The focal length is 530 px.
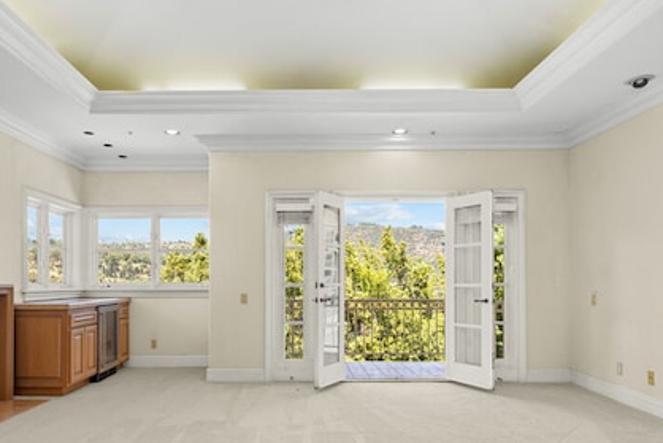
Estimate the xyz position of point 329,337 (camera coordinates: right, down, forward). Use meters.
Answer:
(-0.04, 1.36, 6.10)

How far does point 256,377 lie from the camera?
6.14 meters

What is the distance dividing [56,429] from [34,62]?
2968 millimetres

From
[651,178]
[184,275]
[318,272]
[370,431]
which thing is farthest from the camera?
[184,275]

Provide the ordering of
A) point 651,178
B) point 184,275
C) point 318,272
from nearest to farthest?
point 651,178
point 318,272
point 184,275

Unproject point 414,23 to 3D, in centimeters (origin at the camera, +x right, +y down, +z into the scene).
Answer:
(76, -184, 503)

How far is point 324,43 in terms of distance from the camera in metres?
5.20

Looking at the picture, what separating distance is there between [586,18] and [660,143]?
51.3 inches

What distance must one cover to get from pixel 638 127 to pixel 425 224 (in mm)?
7159

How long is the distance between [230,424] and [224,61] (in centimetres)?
347

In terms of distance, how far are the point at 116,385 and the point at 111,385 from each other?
0.19 feet

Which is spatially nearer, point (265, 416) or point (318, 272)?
point (265, 416)

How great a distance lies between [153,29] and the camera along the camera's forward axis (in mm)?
4917

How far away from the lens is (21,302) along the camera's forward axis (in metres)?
5.67

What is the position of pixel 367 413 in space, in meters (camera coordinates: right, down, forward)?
(0.32, 1.75, 4.75)

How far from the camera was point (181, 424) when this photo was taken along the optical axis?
4.29 meters

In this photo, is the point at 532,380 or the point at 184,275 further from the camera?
the point at 184,275

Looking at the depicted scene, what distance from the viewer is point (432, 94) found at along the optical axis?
17.6 feet

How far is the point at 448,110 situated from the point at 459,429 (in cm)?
304

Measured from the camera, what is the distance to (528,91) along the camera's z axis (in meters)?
5.20

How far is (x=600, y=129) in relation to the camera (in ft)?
19.0

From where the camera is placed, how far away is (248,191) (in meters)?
6.34

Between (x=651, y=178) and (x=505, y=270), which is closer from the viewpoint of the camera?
(x=651, y=178)
